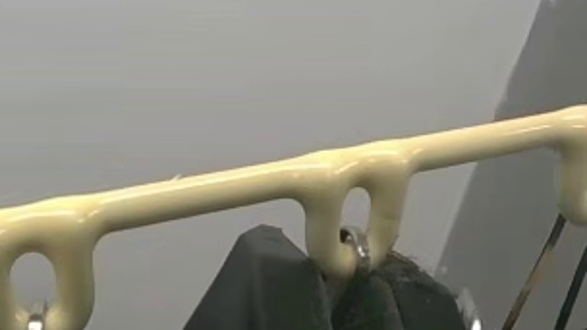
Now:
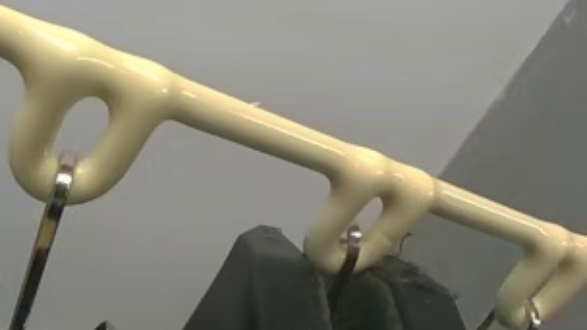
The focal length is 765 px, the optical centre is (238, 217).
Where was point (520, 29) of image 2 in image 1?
[510, 28]
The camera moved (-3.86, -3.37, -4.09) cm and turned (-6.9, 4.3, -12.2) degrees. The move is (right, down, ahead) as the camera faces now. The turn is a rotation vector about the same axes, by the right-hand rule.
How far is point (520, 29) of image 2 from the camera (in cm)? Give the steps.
Same point in image 1: (510, 28)
Lens distortion: small
Corrected for the turn = (510, 28) rotated by (6.9, -4.3, 12.2) degrees = (498, -9)
Shift in y = -9 − 29 = -38 px
Pixels from centre = -9 − 217 = -226 px
Depth = (focal length × move down − pixels from centre × move ahead) / shift = (765 × (-3.37) − (-226) × (-4.09)) / (-38) = (-2578.05 − 924.34) / (-38) = -3502.39 / (-38) = 92.2 cm
